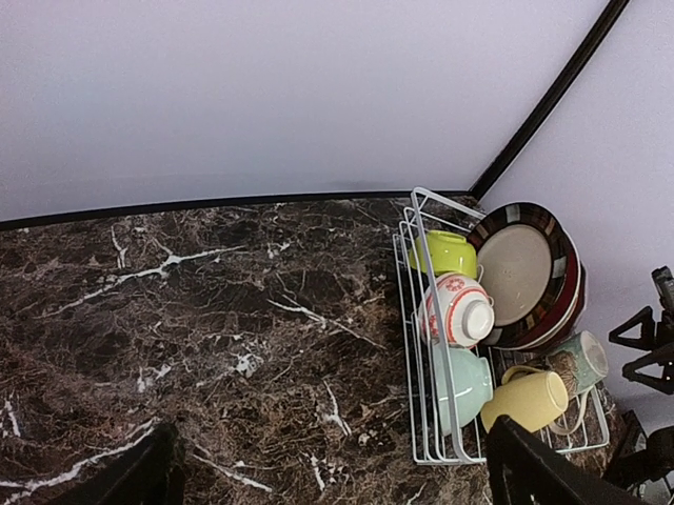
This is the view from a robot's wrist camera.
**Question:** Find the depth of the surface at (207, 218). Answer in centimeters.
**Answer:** Maybe 49.6 centimeters.

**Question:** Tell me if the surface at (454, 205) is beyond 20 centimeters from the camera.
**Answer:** Yes.

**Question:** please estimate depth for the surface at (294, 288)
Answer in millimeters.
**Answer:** I'd estimate 478 millimeters.

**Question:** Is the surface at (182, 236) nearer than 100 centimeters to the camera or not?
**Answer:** Yes.

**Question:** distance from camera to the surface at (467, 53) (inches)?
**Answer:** The camera is 20.7 inches from the surface at (467, 53).

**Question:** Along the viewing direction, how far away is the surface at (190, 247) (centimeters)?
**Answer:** It's roughly 45.2 centimeters from the lens.

